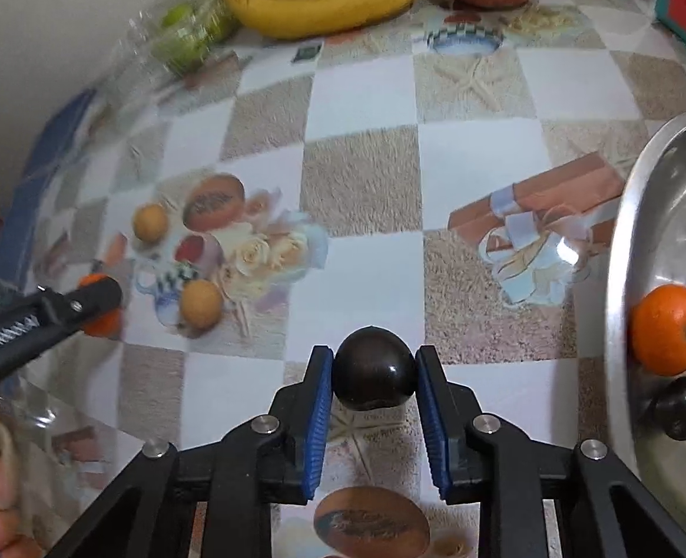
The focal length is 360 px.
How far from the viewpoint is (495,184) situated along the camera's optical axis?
0.156 m

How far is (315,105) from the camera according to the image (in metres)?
0.207

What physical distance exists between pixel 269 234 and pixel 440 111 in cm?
11.5

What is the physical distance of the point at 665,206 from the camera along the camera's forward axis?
114 millimetres

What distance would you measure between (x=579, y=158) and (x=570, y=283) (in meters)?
0.065

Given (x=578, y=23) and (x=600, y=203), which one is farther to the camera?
(x=578, y=23)

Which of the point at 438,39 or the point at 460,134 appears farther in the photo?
the point at 438,39

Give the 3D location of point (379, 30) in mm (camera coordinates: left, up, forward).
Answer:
(-23, 178, 214)

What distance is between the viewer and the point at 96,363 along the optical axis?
0.728 feet

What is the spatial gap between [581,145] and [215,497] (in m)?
0.201

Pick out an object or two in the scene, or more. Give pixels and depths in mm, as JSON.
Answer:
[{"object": "steel bowl", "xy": [616, 271], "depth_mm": 100}, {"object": "dark plum", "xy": [375, 376], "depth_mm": 108}]

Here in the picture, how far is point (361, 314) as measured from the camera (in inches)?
6.43

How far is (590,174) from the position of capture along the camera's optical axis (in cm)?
14.0

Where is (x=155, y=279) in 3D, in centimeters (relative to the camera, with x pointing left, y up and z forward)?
(12.6, -0.1, 21.9)

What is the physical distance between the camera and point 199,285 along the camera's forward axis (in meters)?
0.178

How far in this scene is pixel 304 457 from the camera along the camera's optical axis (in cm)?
7.1

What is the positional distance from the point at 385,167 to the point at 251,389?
13.2 centimetres

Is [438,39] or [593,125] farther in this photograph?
[438,39]
